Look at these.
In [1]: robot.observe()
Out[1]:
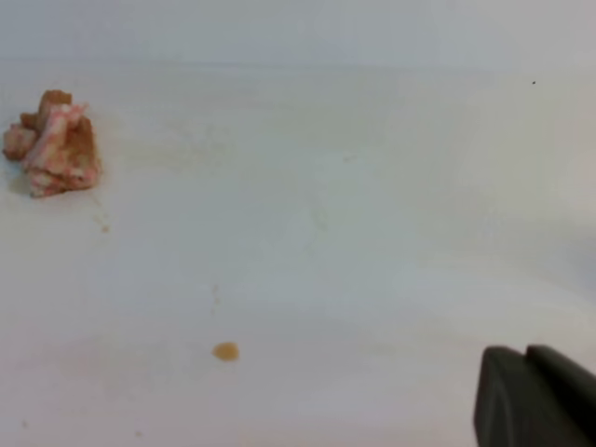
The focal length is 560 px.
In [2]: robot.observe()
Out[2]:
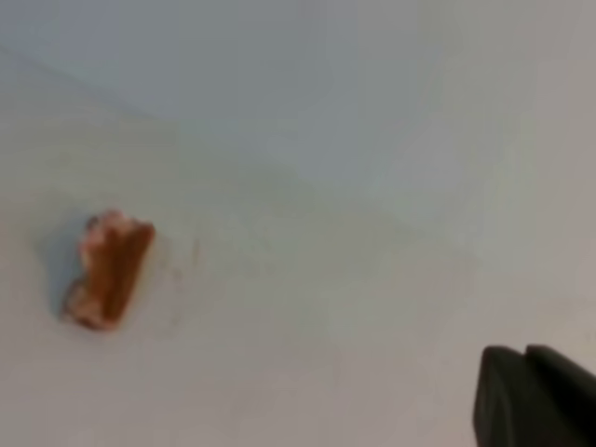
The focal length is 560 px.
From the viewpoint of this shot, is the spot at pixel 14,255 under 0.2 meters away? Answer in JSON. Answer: {"value": false}
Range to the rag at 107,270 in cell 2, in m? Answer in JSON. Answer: {"value_m": 0.464}
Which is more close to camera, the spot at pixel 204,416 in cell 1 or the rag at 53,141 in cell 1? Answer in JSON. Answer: {"value": "spot at pixel 204,416 in cell 1"}
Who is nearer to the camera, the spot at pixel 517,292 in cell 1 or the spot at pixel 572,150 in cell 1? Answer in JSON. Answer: {"value": "spot at pixel 517,292 in cell 1"}
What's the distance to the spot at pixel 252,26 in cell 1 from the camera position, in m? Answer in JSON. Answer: {"value_m": 0.547}
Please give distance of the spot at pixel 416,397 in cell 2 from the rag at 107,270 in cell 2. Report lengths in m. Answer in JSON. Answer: {"value_m": 0.278}
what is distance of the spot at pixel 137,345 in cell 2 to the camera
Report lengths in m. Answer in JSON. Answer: {"value_m": 0.433}
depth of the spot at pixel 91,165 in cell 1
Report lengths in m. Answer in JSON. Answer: {"value_m": 0.406}
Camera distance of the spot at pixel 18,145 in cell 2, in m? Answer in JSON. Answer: {"value_m": 0.544}
